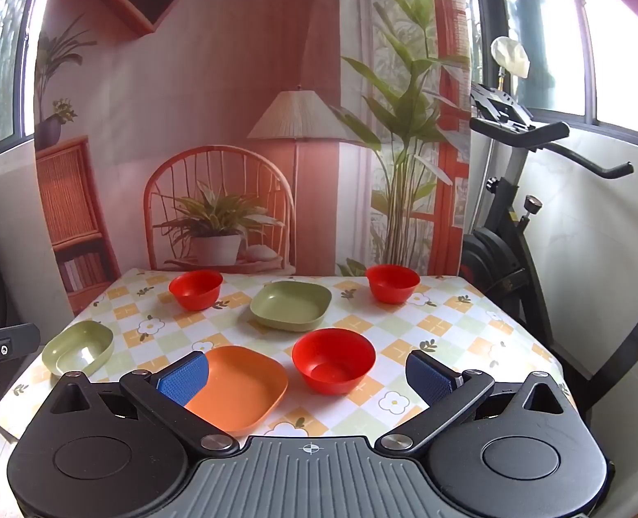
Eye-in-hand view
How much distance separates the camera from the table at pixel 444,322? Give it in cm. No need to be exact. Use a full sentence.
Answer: The camera is separated from the table at pixel 444,322 by 57 cm.
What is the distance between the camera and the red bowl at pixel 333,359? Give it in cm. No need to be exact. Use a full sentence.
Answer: The red bowl at pixel 333,359 lies at roughly 46 cm from the camera.
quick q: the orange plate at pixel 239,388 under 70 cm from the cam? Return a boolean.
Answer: True
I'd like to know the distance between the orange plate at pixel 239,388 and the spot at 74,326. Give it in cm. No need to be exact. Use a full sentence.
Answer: From the orange plate at pixel 239,388 to the spot at 74,326 it is 38 cm.
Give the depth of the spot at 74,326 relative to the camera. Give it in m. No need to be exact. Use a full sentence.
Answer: The spot at 74,326 has a depth from the camera of 0.45 m.
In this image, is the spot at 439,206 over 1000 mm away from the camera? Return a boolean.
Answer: False
